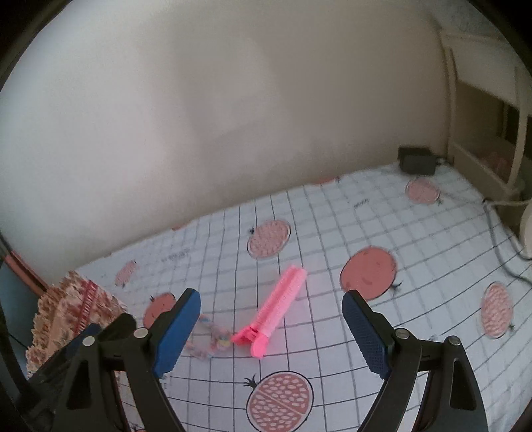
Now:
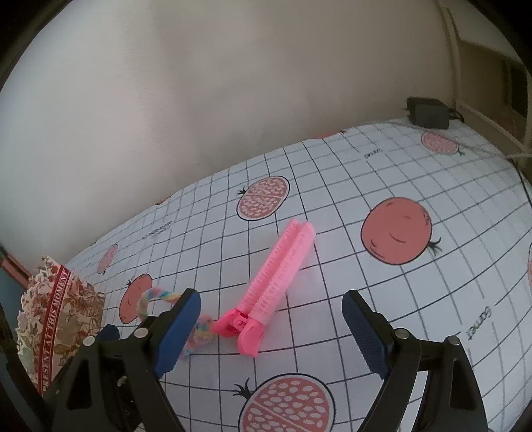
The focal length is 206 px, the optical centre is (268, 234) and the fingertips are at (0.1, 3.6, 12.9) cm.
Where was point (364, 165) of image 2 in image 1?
[352, 215]
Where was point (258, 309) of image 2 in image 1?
[264, 326]
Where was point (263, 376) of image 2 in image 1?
[266, 372]
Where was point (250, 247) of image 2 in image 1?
[258, 280]
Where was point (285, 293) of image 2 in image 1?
[283, 316]
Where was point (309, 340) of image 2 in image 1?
[297, 349]
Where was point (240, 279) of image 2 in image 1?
[250, 304]
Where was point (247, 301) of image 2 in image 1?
[257, 321]
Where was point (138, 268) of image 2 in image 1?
[160, 287]
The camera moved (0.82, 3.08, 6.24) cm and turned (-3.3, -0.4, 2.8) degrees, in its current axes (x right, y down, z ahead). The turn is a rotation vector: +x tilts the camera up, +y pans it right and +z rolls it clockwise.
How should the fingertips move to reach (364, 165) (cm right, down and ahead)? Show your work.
In image 1: (352, 215)
Lens distortion: too large to triangulate
Estimated depth ~ 20.3 cm
Right of the camera ~ 10.7 cm
Down from the camera ~ -7.7 cm
Offset = (right, down, depth) - fingertips = (10.7, -7.7, 20.3) - (0.1, 3.6, 12.9) = (10.6, -11.3, 7.4) cm
Between the fingers? no
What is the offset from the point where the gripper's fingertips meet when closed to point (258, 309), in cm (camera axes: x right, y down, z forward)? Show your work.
In image 1: (264, 326)
Lens distortion: small
Corrected for the turn = (264, 326) rotated by (3.3, 0.4, -2.8) degrees = (270, 312)
Shift in x = 270 - 258 = 12 px
Pixels from centre = 270 - 268 = 2 px
Depth = (focal length * move right - pixels from centre * move ahead) / shift = (206 * 0.82 - 2 * 6.24) / 12 = (168.92 - 12.48) / 12 = 156.44 / 12 = 13.0 cm
Right of the camera ~ -0.7 cm
Down from the camera ~ 5.0 cm
Offset = (right, down, depth) - fingertips = (-0.7, 5.0, 13.0) - (0.1, 3.6, 12.9) = (-0.8, 1.4, 0.1) cm
Between the fingers? maybe
